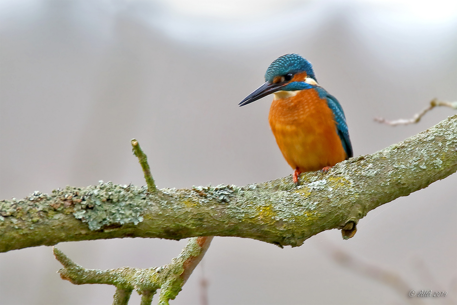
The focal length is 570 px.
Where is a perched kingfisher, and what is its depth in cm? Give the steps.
Position in the image: (303, 116)
Opposite edges: (275, 59), (329, 168)
Size in the image = sqrt((329 - 275)**2 + (168 - 59)**2) = 122 px
True size ~ 6.8 cm
Depth = focal length * true size / size in the image = 570 * 6.8 / 122 = 31.8 cm
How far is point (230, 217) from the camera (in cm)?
21.4
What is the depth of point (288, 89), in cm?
32.2
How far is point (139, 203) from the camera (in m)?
0.21
